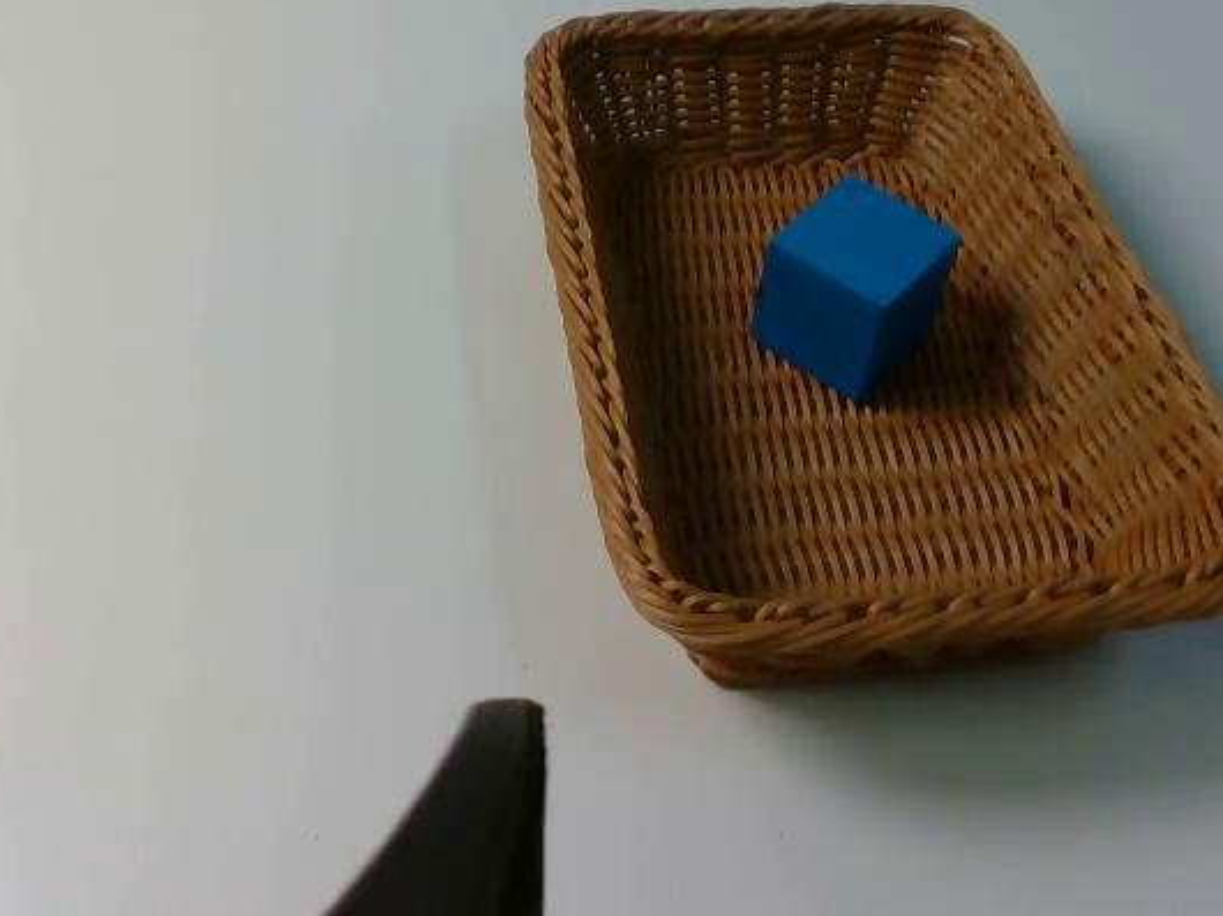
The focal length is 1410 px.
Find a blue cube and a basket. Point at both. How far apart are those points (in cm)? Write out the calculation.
Blue cube: pixel (857, 287), depth ≈ 47.9 cm
Basket: pixel (575, 273), depth ≈ 47.6 cm
Gap in the image plane ≈ 9.5 cm
Depth gap = 47.9 - 47.6 = 0.3 cm
Distance = √(gap in the image plane² + depth gap²) = √(9.5² + 0.3²) = 9.5 cm
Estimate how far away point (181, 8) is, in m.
0.669
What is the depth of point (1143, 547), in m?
0.452
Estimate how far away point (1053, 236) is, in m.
0.516
